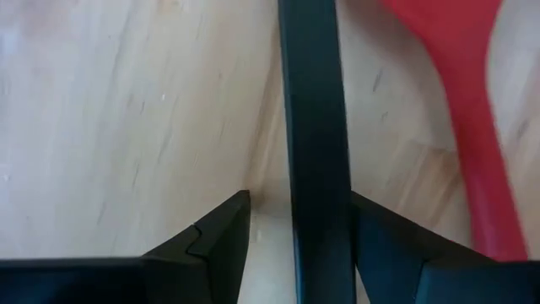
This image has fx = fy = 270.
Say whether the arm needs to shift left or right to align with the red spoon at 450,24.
right
